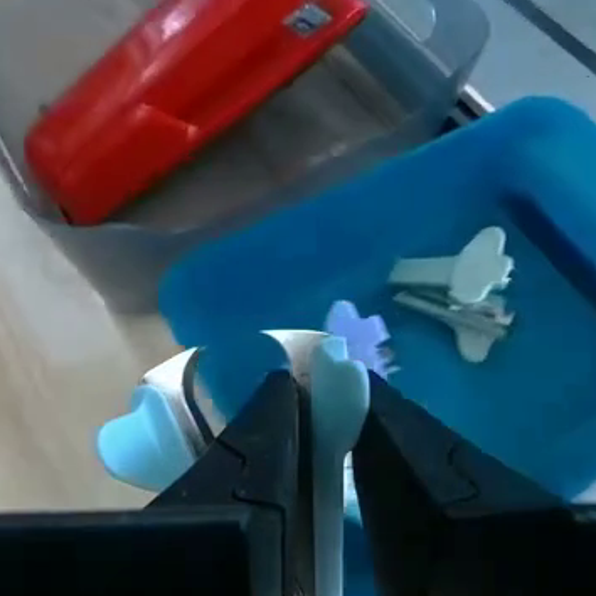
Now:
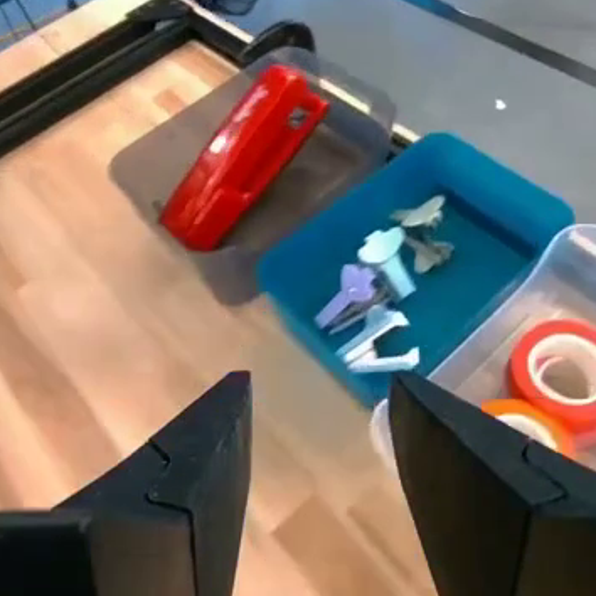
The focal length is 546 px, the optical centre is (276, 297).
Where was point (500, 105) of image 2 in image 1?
hidden
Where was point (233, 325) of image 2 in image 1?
[118, 349]
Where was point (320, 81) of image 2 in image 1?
out of view
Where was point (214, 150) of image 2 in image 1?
[147, 34]
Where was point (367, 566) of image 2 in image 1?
out of view
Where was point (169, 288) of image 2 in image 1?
[31, 260]
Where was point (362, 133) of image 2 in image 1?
[408, 78]
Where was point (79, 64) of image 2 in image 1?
out of view
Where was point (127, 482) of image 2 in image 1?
on the gripper
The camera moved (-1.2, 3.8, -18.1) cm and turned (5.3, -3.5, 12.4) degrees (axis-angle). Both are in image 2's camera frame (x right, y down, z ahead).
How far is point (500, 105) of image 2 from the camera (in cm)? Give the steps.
Same point in image 1: hidden, so can't triangulate
Estimated depth ≈ 172.6 cm
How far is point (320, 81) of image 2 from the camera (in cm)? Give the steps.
Same point in image 1: out of view, so can't triangulate
Estimated depth ≈ 45.7 cm
